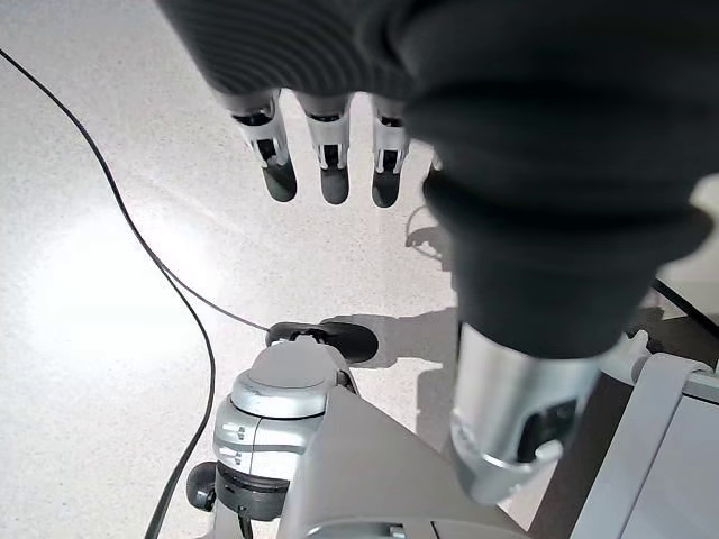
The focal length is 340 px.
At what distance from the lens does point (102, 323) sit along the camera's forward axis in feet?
1.652

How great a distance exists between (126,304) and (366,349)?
0.366 metres

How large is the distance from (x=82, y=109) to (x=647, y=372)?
96.7cm

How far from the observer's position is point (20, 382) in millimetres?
492

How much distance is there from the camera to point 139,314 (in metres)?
0.510

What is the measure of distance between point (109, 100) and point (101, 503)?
0.580 meters

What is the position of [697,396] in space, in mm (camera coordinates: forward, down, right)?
(504, 146, 495)

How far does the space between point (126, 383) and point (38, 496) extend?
19.6 cm

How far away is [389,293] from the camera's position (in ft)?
1.973

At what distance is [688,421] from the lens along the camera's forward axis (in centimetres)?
49.8

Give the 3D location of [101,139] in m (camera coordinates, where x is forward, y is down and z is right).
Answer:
(0.508, -0.226, -0.365)

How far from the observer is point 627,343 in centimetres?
66.9

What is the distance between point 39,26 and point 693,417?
107.6 centimetres

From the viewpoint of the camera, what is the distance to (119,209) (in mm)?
508

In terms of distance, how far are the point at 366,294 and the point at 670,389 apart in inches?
19.37

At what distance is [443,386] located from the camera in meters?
0.621

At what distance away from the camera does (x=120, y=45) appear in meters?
0.512

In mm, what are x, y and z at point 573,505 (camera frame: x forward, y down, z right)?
(622, 373, 389)
